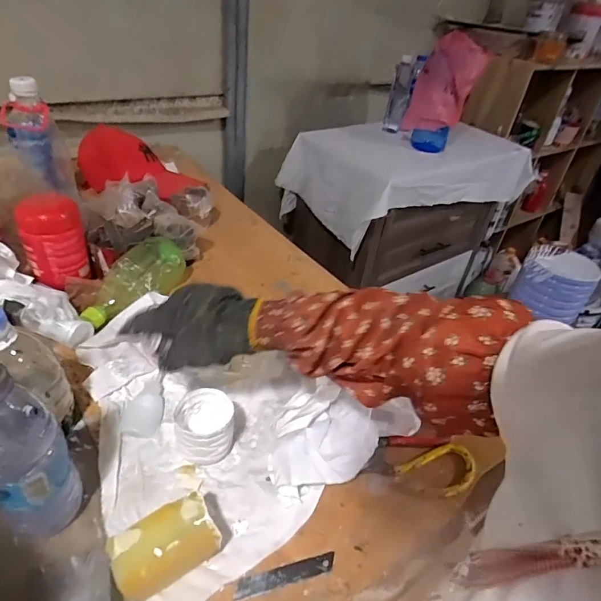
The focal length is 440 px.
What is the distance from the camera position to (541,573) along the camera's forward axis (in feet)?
0.670

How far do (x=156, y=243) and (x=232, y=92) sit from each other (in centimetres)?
82.5

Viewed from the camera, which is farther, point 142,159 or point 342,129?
point 342,129

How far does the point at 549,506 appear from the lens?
21.8 cm

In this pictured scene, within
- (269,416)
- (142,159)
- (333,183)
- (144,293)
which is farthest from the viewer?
(333,183)

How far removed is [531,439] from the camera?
0.243 m

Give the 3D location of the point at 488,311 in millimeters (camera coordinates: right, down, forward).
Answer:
(142, 8, 327)

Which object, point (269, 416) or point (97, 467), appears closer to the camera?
point (97, 467)

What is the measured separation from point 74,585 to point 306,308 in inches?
11.96

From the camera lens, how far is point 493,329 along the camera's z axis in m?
0.323

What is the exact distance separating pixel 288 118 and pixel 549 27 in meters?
0.871

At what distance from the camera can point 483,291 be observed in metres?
1.829

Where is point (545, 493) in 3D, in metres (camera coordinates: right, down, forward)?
(0.125, 0.099, 0.222)

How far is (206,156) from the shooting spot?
1336mm

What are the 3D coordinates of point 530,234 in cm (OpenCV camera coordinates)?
(119.3, -34.4, 225.5)

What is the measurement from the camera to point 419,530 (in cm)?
45.7

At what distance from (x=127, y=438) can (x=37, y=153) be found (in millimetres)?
554

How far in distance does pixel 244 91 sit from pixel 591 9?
1.158 metres

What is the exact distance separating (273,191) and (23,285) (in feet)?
3.347

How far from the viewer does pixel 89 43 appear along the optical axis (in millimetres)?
1308

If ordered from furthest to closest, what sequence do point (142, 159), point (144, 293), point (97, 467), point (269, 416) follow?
1. point (142, 159)
2. point (144, 293)
3. point (269, 416)
4. point (97, 467)

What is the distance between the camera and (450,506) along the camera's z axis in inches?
18.63

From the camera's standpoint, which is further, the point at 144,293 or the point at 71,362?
the point at 144,293
